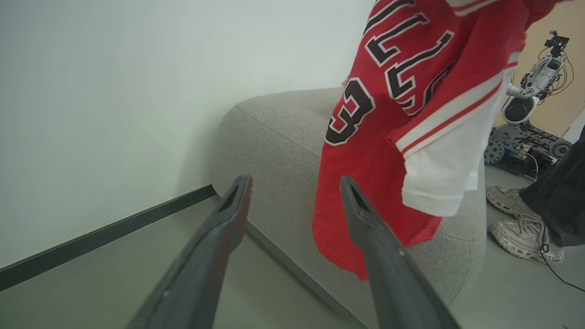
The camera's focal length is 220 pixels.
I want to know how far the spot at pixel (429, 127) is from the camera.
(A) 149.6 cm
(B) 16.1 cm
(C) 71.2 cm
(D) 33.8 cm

(B) 16.1 cm

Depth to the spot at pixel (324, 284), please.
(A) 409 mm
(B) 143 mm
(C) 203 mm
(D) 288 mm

(A) 409 mm

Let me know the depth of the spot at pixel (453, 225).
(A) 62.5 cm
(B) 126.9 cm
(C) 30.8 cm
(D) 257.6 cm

(C) 30.8 cm

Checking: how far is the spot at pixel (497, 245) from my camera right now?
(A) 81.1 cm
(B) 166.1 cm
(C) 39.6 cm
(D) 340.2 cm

(A) 81.1 cm

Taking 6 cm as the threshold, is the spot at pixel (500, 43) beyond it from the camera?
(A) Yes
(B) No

(A) Yes

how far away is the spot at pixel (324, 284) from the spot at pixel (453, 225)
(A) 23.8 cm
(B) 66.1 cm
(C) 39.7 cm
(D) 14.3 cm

(A) 23.8 cm

